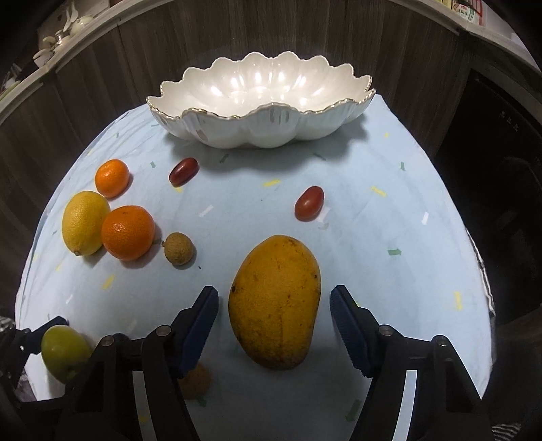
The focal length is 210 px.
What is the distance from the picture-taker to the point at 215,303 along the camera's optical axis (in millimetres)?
111

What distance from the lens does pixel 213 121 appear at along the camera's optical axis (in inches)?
5.59

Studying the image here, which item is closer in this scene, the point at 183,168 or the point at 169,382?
the point at 169,382

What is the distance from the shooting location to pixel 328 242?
14.7 centimetres

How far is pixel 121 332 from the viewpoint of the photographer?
11.1cm

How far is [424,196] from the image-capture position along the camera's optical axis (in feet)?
0.53

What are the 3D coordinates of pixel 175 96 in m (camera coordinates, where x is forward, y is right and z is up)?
(0.230, -0.142, 0.197)

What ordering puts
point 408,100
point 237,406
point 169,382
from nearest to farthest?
point 169,382 → point 237,406 → point 408,100

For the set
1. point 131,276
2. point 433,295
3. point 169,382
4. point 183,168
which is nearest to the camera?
point 169,382

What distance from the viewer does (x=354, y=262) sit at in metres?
0.14

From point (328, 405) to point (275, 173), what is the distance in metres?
0.19

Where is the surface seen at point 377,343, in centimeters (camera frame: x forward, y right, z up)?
(6.7, 4.1, -4.3)

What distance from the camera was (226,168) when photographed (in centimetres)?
19.6

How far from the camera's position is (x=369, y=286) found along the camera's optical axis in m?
0.13

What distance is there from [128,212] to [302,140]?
174 millimetres

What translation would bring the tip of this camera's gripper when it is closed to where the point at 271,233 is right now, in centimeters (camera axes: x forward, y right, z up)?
(2.5, -0.3, 3.6)

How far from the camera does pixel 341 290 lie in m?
0.10

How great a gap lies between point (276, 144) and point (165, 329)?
16.6 cm

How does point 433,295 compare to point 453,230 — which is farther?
point 453,230

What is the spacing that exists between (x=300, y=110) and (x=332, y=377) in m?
0.31

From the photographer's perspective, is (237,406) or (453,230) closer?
(237,406)

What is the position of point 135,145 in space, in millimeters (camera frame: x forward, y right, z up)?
(239, -204, 129)

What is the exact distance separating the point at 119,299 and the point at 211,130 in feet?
0.52

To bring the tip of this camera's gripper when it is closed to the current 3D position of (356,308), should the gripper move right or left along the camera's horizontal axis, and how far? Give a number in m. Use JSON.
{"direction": "right", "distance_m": 0.038}

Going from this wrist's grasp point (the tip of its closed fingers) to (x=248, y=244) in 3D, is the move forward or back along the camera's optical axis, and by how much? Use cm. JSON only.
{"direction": "forward", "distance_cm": 2.1}

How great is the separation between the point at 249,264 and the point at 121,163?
19.5 centimetres

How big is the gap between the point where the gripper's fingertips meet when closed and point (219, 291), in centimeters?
3.7
